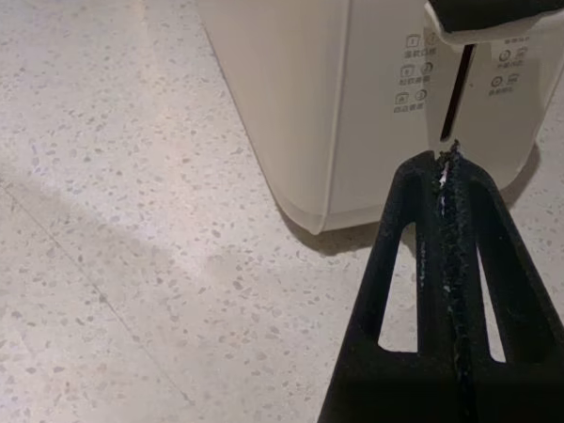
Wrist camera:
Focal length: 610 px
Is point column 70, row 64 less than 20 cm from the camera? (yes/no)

No.

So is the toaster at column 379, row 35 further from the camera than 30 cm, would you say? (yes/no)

No.

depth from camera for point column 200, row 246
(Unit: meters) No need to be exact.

Estimated at 0.31 m.

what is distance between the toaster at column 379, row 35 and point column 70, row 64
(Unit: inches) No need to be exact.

~9 in

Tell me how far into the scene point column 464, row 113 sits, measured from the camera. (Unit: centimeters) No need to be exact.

24 cm from the camera.

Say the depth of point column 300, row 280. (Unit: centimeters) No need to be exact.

Depth: 30 cm.

